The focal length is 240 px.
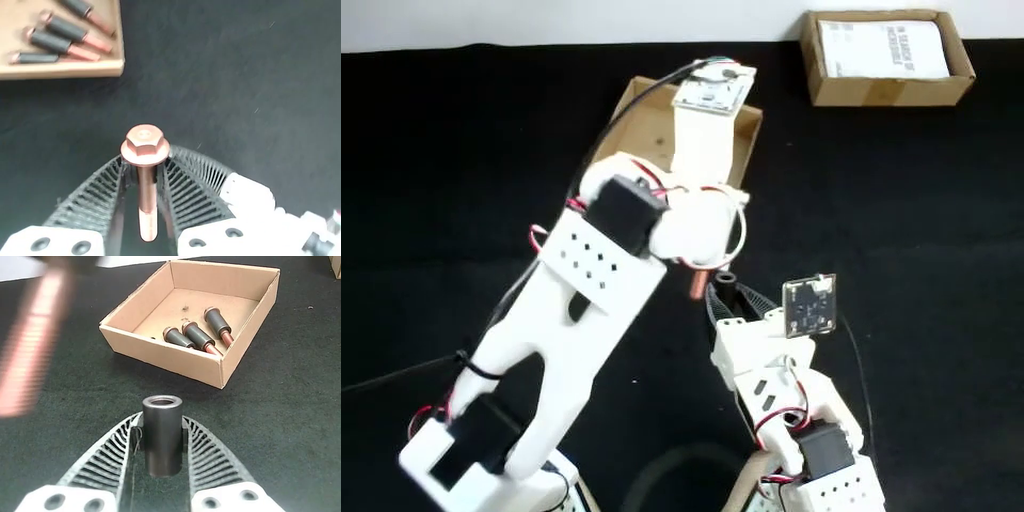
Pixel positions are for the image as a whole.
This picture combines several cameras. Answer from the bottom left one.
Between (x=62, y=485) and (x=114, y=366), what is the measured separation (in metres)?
0.225

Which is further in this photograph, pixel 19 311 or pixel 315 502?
pixel 19 311

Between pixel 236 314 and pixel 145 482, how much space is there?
0.215 metres

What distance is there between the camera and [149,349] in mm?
249

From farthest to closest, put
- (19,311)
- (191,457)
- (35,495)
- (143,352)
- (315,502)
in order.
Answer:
(19,311) > (143,352) > (315,502) > (191,457) > (35,495)

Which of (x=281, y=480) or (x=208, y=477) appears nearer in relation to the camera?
(x=208, y=477)

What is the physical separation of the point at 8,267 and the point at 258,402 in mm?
574

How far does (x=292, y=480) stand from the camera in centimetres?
17.4

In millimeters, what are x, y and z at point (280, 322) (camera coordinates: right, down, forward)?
(127, -65, 276)

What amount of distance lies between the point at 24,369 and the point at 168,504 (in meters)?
0.269

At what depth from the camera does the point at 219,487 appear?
81mm

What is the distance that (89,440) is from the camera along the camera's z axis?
0.236 m

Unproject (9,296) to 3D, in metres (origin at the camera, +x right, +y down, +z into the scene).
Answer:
(-0.331, -0.175, 0.505)

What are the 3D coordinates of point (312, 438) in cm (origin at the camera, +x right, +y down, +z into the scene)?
(11.2, 4.5, 18.8)

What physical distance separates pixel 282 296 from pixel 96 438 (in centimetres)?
27.5

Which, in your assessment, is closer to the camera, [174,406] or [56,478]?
[174,406]

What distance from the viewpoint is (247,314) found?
29.0 cm

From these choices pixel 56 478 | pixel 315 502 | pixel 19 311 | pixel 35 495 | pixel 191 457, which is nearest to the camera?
pixel 35 495

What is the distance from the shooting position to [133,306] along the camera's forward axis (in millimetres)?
307

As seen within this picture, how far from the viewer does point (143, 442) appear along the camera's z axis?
0.386 feet

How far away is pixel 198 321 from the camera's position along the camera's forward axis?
30.1 centimetres

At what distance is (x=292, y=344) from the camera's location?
25.2cm

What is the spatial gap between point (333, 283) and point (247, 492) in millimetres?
323
